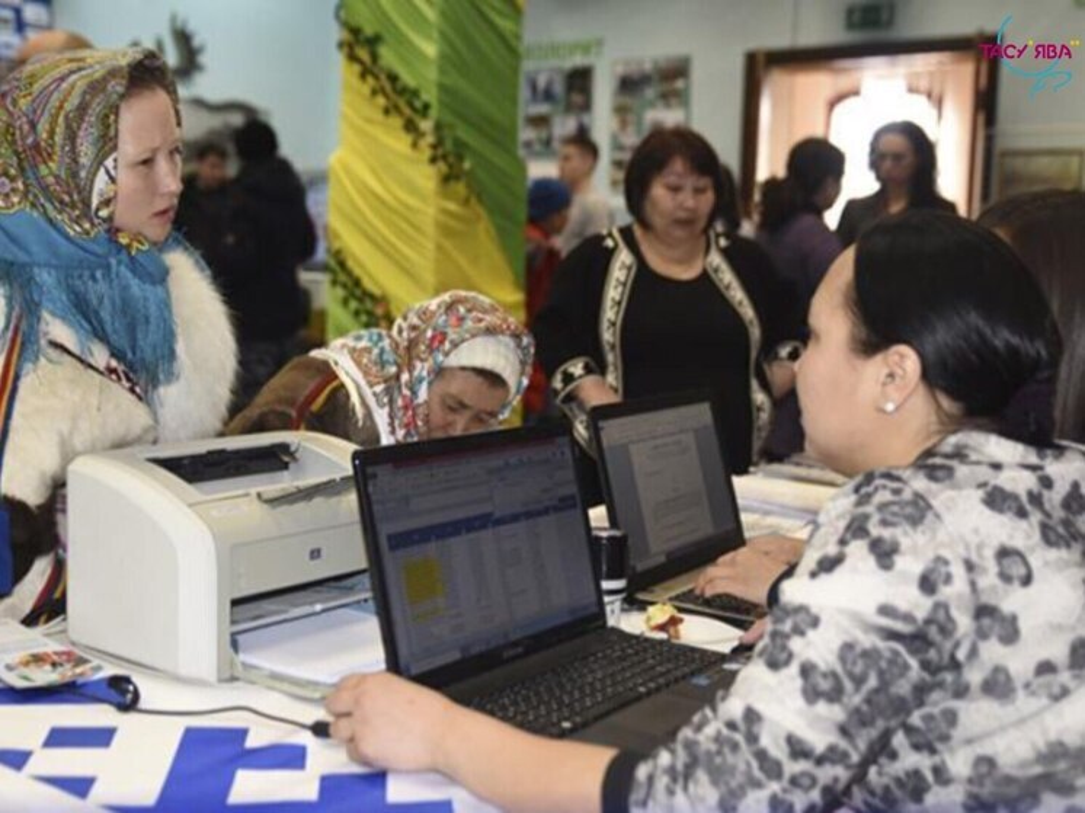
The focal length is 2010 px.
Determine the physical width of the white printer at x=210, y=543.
~0.36 meters
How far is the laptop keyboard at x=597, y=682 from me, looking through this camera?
~2.32 meters
